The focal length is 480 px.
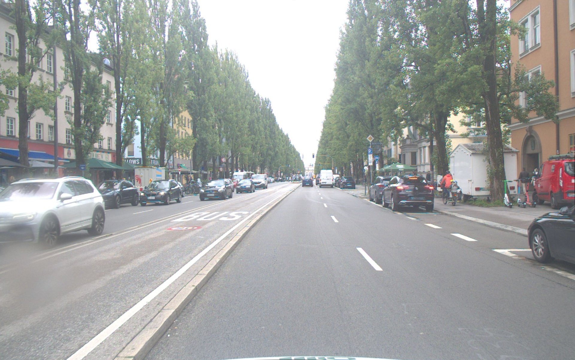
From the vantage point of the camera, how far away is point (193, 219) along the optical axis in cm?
1711

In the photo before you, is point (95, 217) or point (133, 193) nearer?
point (95, 217)

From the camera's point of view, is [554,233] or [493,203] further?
[493,203]

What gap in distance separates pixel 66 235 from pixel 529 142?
31.5 m

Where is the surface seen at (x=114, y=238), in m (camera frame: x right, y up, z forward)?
(-4.42, -1.44, 12.01)

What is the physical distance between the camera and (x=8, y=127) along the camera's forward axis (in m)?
36.7

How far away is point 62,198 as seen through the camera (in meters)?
12.2

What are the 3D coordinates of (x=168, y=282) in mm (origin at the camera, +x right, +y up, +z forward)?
(-1696, -1376, 6637)

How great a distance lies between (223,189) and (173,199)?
4.64 m

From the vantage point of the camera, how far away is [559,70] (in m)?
29.8

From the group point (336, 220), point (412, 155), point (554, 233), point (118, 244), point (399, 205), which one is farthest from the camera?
point (412, 155)

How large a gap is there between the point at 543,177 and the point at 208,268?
19.0 m

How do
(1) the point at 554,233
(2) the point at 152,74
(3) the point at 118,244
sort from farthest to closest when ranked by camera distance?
1. (2) the point at 152,74
2. (3) the point at 118,244
3. (1) the point at 554,233

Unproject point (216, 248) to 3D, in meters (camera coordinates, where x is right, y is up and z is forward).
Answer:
(-1.54, -1.38, 9.81)

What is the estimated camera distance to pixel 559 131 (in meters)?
29.8

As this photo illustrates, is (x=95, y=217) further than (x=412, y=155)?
No

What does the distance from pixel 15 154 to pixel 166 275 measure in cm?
3416

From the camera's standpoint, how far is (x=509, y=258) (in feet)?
31.1

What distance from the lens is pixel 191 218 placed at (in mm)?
17213

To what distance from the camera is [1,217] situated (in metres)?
11.1

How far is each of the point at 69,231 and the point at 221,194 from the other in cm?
2284

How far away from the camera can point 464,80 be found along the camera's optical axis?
21493 millimetres

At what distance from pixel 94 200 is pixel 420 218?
1124 cm
